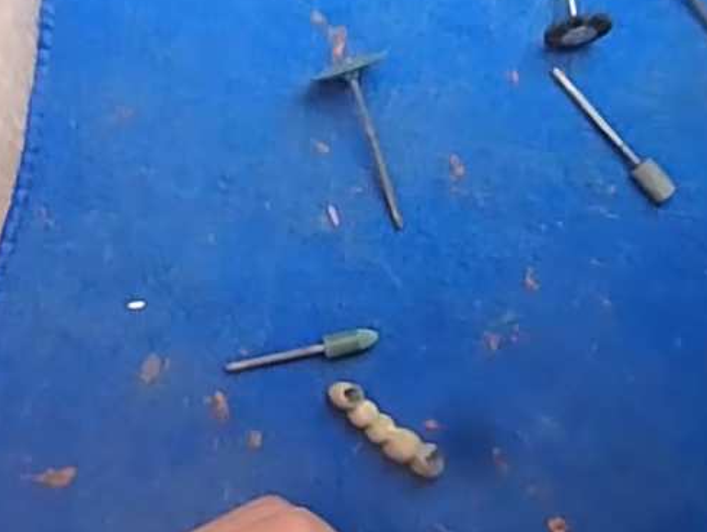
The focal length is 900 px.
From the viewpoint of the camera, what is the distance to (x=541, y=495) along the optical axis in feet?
0.844

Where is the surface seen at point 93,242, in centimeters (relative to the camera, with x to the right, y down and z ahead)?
(-7.0, -0.6, 24.2)

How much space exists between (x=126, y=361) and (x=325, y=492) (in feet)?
0.213

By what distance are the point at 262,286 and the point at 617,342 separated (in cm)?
10.4

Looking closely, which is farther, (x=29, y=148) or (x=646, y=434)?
(x=646, y=434)

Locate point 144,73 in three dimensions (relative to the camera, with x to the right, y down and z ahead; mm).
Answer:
(-56, -51, 242)

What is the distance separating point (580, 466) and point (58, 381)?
5.81 inches

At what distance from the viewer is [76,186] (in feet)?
0.792

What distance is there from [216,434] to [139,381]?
0.082 feet

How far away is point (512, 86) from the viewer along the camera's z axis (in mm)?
259

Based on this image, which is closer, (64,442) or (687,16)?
(64,442)

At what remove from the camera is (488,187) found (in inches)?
10.05

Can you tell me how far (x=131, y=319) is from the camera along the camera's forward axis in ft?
0.797

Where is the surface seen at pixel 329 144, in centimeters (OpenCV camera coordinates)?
(-0.7, -3.4, 25.1)

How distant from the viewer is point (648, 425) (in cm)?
26.1

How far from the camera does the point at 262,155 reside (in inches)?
9.73

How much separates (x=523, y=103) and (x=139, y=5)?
0.359ft

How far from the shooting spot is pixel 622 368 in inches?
10.26

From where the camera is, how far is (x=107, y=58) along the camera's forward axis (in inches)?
9.50

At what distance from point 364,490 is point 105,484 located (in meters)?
0.070
